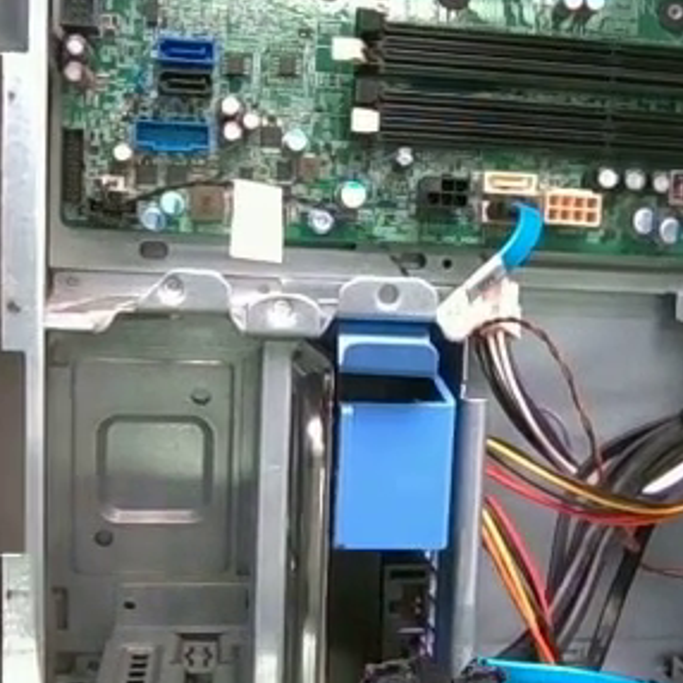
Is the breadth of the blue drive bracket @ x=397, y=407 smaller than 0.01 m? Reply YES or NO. NO.
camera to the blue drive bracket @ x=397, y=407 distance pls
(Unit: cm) 17 cm.
